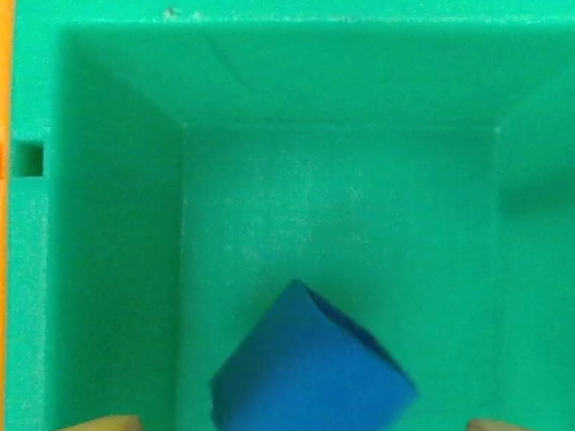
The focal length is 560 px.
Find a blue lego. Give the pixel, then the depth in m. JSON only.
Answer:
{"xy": [312, 394], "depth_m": 0.129}

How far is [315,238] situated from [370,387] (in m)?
0.058

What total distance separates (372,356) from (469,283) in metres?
0.056

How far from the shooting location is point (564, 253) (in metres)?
0.118

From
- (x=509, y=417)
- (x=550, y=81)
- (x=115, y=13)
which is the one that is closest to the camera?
(x=115, y=13)

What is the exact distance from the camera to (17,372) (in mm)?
102

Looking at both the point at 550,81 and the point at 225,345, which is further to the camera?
the point at 225,345

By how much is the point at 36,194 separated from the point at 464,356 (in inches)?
5.05

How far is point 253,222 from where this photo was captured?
0.580ft

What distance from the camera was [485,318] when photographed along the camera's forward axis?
167mm

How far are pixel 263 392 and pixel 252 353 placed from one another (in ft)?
0.072

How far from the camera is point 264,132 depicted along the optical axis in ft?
0.583

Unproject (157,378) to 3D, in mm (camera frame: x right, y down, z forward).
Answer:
(-37, 46, 156)

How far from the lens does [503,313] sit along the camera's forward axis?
160 millimetres

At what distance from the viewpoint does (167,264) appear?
0.542 feet

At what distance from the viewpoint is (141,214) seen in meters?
0.145

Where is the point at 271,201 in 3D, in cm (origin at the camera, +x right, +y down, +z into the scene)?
(-0.5, -0.4, 17.7)

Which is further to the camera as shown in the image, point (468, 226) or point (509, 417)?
point (468, 226)
